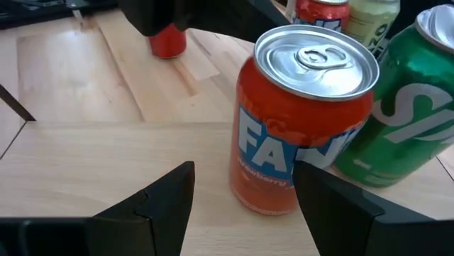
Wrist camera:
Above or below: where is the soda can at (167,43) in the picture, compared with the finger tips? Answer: Above.
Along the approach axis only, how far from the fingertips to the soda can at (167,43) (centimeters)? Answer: 28
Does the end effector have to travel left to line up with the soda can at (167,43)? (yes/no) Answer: Yes.
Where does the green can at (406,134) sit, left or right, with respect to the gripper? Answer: right
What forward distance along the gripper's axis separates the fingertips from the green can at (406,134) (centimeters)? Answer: 3
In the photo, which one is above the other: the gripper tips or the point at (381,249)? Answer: The gripper tips.
